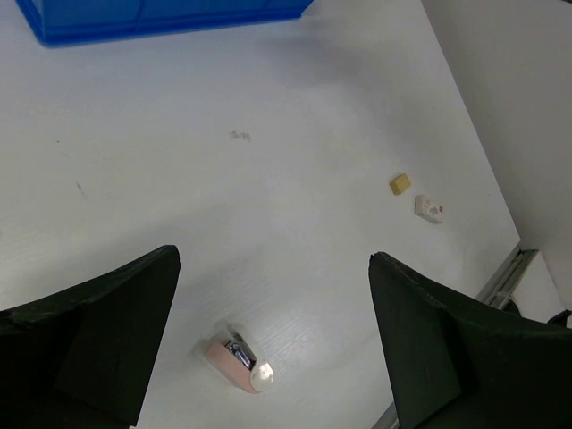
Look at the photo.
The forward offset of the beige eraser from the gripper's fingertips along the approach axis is 296 millimeters.
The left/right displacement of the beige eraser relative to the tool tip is 177 millimeters right.
